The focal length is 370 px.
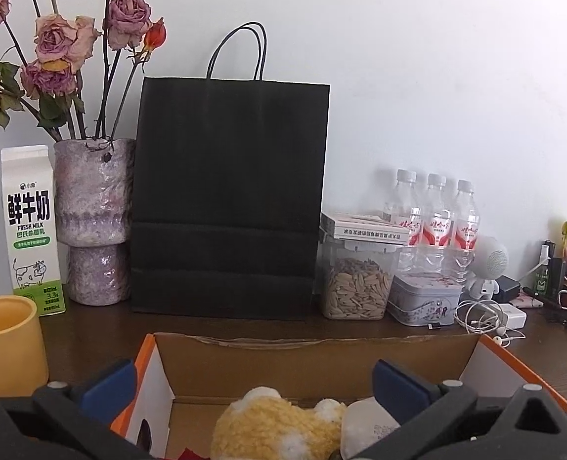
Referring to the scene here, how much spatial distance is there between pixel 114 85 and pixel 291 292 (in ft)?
1.39

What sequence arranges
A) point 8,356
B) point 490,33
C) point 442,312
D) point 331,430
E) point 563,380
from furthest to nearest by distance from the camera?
point 490,33
point 442,312
point 563,380
point 8,356
point 331,430

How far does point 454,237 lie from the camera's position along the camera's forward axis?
1.986ft

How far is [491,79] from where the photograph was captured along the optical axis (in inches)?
23.91

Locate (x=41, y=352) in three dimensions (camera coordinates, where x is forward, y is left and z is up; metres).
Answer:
(0.282, 0.230, -0.112)

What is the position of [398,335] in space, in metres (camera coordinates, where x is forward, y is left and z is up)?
(0.487, -0.164, -0.145)

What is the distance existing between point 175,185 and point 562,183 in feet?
2.68

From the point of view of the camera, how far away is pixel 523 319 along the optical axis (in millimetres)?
526

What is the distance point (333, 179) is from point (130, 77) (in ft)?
1.18

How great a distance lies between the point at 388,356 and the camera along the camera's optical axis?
32.2cm

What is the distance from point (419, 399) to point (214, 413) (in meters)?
0.24

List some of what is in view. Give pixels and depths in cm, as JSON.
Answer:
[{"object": "yellow plush toy", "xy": [278, 423], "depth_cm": 18.2}, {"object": "white packet", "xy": [367, 428], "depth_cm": 17.5}, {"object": "black paper bag", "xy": [228, 199], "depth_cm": 48.1}, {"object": "tin", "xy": [426, 297], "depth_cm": 51.7}, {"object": "milk carton", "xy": [33, 233], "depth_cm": 40.1}, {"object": "seed container", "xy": [357, 283], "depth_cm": 51.5}]

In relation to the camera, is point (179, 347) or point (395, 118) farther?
point (395, 118)

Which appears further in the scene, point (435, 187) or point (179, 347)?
point (435, 187)

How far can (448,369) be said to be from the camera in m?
0.34

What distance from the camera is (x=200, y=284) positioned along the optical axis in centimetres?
49.1

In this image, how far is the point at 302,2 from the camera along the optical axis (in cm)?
54.1

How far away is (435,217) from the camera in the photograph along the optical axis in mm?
597
